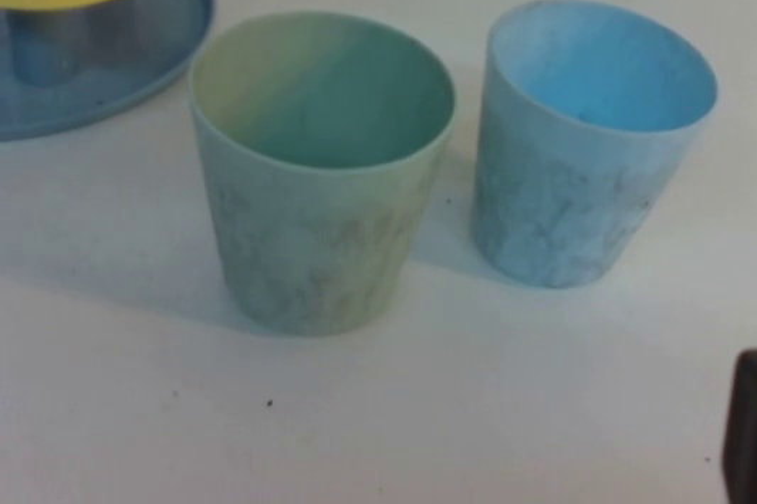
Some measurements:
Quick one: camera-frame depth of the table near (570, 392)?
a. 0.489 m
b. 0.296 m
b

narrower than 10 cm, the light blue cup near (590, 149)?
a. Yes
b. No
a

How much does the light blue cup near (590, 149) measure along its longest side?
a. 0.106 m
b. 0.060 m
a

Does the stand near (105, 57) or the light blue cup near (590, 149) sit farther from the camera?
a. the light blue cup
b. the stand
b

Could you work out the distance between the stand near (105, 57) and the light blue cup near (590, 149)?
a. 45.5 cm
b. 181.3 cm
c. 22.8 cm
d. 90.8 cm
c

